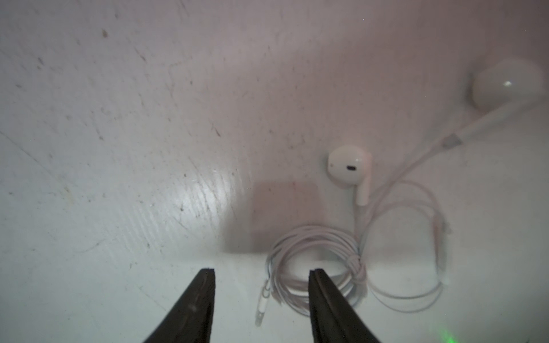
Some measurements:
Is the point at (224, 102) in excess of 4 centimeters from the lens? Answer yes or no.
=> Yes.
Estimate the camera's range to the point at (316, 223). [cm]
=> Around 10.1 centimeters.
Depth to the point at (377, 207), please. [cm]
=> Around 9.5 centimeters.
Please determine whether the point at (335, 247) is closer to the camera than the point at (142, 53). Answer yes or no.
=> No.
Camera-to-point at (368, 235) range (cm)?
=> Around 10.1 centimeters.
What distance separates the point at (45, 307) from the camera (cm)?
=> Around 14.3 centimeters.
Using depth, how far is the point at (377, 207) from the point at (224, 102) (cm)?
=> Around 8.7 centimeters.
